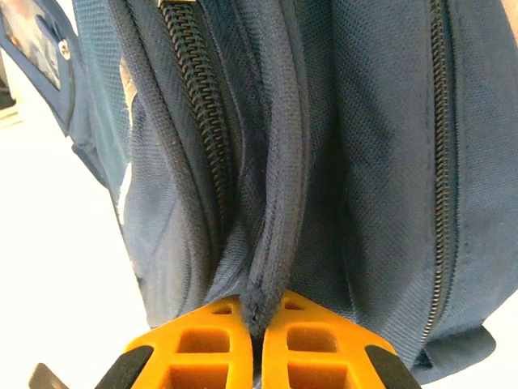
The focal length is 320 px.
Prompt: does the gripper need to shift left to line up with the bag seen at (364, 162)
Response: No.

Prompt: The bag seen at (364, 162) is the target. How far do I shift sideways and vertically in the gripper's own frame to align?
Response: 1.2 inches right, then 1.5 inches up.

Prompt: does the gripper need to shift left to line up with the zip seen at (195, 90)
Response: Yes.

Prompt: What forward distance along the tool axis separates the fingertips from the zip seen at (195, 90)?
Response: 0.5 inches.

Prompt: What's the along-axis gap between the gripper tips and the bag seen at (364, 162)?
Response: 0.7 inches.

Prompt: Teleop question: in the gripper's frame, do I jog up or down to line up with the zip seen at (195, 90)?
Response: Up.

